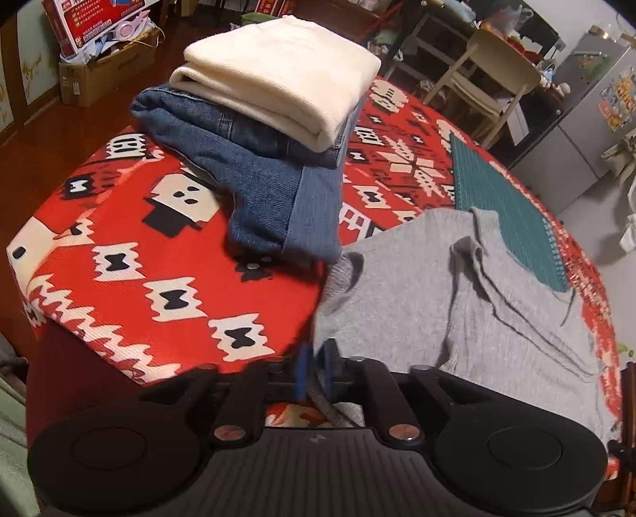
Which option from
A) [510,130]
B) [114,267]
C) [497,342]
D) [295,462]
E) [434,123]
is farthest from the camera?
[510,130]

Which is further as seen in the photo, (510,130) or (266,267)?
(510,130)

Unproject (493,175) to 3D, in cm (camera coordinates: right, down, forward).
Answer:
(30.3, -17.5, 42.8)

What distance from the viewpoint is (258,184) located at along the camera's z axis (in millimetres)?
177

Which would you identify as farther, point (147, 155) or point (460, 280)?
point (460, 280)

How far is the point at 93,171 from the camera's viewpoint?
0.525 ft

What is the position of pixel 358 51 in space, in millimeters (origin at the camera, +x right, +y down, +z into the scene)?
(46, -260, 266)

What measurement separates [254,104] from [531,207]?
0.53 m

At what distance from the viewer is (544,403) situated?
0.23 metres

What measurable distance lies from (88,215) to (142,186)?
0.04 meters

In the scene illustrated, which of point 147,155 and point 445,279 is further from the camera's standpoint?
point 445,279

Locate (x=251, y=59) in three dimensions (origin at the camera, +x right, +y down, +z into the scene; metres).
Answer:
(-0.051, -0.164, 0.174)

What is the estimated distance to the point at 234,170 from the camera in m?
0.18

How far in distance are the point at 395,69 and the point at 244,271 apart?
76.87 inches

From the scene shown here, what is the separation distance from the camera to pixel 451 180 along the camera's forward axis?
0.34 meters

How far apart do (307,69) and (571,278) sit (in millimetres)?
554

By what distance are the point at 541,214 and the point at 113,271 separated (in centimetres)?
67.1

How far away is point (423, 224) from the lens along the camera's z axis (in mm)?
257

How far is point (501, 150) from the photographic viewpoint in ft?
4.79

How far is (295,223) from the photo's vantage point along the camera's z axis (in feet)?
0.56

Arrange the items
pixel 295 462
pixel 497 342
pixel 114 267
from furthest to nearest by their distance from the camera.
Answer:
pixel 497 342, pixel 114 267, pixel 295 462

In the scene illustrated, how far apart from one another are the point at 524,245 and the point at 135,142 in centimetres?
48.6

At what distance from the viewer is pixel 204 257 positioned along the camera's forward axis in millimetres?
170
